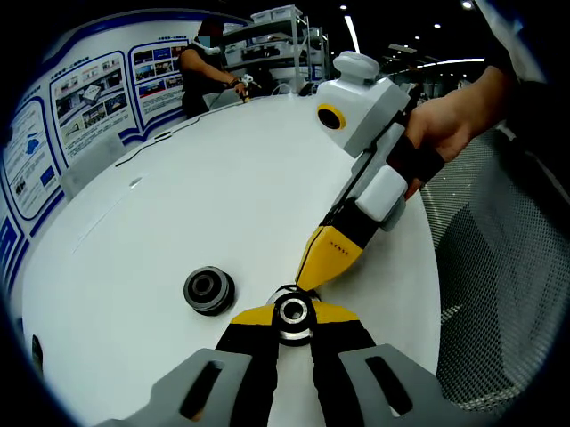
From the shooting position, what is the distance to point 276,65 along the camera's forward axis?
252.7cm

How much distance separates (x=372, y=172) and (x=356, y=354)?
9.6 centimetres

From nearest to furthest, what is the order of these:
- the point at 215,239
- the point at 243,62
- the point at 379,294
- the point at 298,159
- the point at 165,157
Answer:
the point at 379,294 < the point at 215,239 < the point at 298,159 < the point at 165,157 < the point at 243,62

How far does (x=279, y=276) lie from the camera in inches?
6.41

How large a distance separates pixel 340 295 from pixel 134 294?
0.215 meters

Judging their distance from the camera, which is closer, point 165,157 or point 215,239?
point 215,239

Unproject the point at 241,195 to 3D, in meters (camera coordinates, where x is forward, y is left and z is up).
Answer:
(0.260, 0.067, 0.033)

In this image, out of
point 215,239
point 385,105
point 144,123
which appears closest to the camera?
point 385,105

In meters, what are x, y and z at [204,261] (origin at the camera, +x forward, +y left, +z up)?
(0.179, 0.088, -0.044)

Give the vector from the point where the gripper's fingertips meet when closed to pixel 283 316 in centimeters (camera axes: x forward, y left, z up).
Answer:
(0.1, 0.7, -0.8)

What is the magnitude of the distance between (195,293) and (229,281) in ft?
0.103

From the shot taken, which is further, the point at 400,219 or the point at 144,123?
the point at 144,123

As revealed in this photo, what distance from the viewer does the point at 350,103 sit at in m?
0.116

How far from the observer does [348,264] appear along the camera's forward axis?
11.3 cm

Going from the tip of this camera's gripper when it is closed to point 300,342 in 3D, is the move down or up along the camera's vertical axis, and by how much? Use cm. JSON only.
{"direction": "down", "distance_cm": 2.7}

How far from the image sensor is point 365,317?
0.127m

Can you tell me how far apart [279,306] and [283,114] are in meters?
0.728

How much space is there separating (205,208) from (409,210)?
278 millimetres

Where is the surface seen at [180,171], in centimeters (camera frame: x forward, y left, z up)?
(35.3, 23.7, 10.3)

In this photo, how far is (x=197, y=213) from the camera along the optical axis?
238 millimetres

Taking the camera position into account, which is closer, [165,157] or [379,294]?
[379,294]

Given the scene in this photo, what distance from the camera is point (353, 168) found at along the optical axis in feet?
0.585

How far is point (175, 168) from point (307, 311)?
0.414m

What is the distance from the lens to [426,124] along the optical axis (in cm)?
10.7

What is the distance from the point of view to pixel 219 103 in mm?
1274

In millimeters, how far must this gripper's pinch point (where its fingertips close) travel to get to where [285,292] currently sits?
19

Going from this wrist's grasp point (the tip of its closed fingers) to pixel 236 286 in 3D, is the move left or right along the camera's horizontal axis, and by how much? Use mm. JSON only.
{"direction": "left", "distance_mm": 51}
